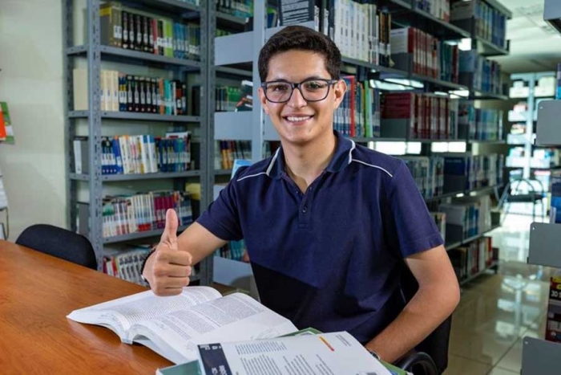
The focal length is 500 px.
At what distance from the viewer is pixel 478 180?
4508 millimetres

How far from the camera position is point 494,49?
15.6 feet

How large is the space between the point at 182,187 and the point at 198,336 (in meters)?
3.02

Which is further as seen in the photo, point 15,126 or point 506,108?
point 506,108

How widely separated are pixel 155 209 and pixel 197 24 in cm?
146

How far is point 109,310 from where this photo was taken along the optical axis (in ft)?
3.71

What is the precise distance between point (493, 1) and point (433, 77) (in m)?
1.43

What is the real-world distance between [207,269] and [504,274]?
2.78 metres

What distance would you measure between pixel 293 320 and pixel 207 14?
2.82 m

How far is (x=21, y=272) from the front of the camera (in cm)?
154

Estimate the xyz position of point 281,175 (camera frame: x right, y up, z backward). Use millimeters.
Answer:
(3, 33, -1393)

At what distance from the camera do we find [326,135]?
4.53 feet

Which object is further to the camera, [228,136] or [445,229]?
[445,229]

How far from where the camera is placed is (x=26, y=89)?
3006 millimetres

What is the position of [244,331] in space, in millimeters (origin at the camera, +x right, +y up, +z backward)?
(-71, -286, -995)

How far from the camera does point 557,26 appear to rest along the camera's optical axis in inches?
83.3

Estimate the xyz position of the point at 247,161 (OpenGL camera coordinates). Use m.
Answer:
(-0.15, 0.11, -2.20)

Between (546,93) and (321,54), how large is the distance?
9.31m

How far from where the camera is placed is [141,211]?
3.35m

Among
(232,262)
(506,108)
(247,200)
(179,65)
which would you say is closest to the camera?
(247,200)

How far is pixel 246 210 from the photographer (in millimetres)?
1443

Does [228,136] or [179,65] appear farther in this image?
[179,65]

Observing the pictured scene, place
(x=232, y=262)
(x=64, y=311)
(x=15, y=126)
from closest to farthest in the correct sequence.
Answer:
(x=64, y=311) → (x=232, y=262) → (x=15, y=126)
